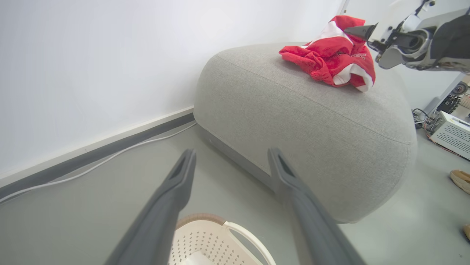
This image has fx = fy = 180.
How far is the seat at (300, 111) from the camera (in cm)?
41.9
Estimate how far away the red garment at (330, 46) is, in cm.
39.7
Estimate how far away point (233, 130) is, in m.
0.508
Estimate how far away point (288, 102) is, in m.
0.392
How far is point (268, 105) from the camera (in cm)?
41.6
